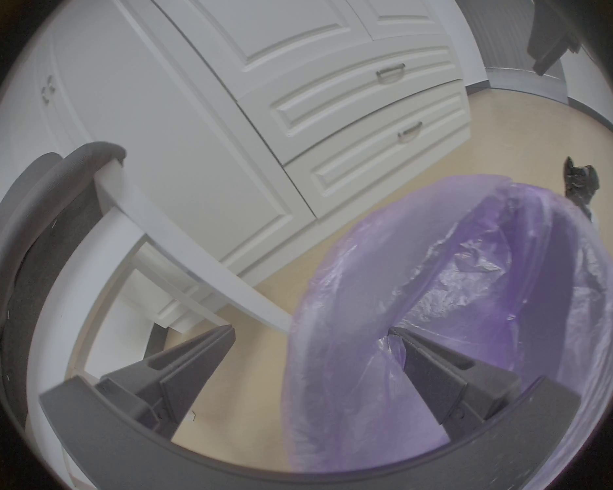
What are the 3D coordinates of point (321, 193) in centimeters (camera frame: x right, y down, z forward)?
(4.2, -14.3, 45.8)

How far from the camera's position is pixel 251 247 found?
0.49m

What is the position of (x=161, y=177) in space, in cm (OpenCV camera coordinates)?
(-35.0, -16.4, 31.7)

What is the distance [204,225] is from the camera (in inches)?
16.31

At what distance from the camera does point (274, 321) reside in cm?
21.1

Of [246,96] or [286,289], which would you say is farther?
[286,289]

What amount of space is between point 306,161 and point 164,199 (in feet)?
1.24

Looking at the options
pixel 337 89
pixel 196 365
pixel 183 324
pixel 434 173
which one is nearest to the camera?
pixel 196 365

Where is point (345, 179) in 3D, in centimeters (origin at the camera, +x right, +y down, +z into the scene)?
(10.9, -18.5, 45.5)

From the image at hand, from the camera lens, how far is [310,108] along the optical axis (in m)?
0.33

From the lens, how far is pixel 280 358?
344 millimetres

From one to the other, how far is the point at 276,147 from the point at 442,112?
58.6 cm

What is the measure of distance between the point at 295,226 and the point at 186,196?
12.03 inches

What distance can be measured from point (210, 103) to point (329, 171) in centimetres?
33.1

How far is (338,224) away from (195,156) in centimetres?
43.9

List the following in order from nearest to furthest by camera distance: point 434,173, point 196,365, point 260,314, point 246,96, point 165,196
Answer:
1. point 196,365
2. point 260,314
3. point 246,96
4. point 165,196
5. point 434,173

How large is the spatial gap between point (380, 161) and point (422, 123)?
0.21m

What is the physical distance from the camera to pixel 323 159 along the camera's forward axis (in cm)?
40.8

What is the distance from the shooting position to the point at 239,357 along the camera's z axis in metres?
0.40

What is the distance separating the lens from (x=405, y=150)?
443 mm

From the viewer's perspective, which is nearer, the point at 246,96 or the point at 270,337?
the point at 246,96

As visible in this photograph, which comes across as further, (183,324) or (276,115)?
(183,324)

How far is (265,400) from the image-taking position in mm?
283
